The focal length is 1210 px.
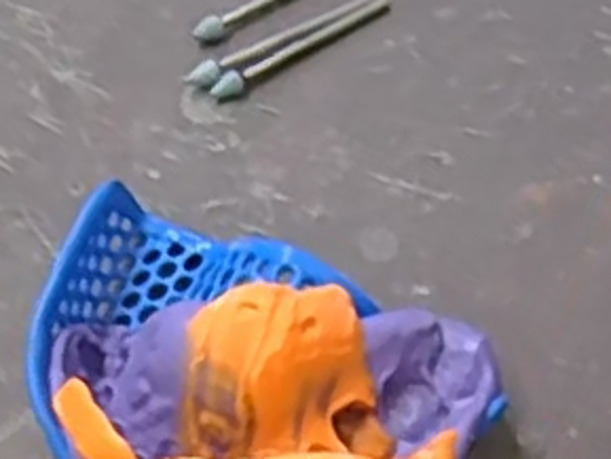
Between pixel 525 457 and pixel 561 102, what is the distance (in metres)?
0.07

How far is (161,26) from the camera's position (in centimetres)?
23.5

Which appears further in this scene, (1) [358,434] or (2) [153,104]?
(2) [153,104]

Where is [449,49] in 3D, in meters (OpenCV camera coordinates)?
(0.028, -0.035, 0.234)

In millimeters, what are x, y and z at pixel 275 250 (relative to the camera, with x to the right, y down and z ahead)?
(-5, 3, 188)

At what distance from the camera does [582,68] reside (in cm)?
23.1

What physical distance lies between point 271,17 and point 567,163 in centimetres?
6.3

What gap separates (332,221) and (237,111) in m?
0.03

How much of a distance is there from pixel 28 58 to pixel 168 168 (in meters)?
0.04

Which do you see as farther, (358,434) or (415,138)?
(415,138)

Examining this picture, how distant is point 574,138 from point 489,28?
3.0 centimetres

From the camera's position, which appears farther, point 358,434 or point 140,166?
point 140,166

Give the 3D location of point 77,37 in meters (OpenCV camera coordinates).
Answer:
(-0.045, -0.038, 0.233)

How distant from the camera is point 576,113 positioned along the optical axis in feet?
0.74

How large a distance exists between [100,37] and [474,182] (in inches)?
3.06

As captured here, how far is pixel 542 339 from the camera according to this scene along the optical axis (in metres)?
0.20

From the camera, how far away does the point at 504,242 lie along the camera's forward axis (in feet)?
0.69

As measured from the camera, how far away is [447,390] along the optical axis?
181 mm

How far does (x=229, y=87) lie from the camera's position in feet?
0.73

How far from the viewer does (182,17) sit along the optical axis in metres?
0.24

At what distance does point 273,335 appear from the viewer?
0.557 ft
